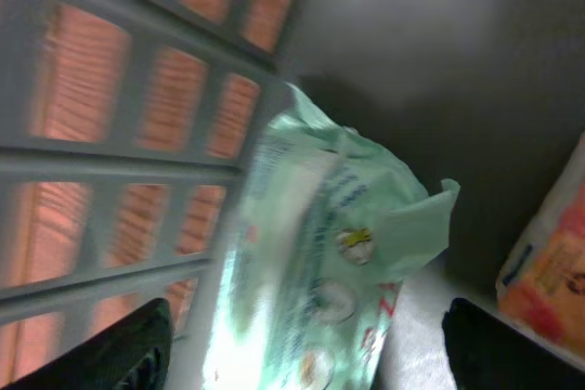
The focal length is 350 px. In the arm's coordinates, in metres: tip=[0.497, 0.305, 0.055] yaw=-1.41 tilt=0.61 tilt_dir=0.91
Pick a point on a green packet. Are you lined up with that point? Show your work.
Green packet: at (343, 222)
Spot straight below the gripper: (301, 320)
Error right in the picture ≈ 0.012 m
Error up in the picture ≈ 0.026 m
Picture right, in the arm's axes = (cos(yaw), sin(yaw)) = (cos(-1.41), sin(-1.41)) = (0.160, -0.987)
Picture up, in the arm's axes = (-sin(yaw), cos(yaw)) = (0.987, 0.160)
Move = error right · picture right + error up · picture up = 0.012 · (0.160, -0.987) + 0.026 · (0.987, 0.160) = (0.028, -0.008) m
New position = tip + move = (0.497, 0.305) + (0.028, -0.008) = (0.525, 0.297) m
Length of the move = √(0.028² + (-0.008)²) = 0.029 m
Lined up (within 0.02 m)? 0.029 ≥ 0.02, so no
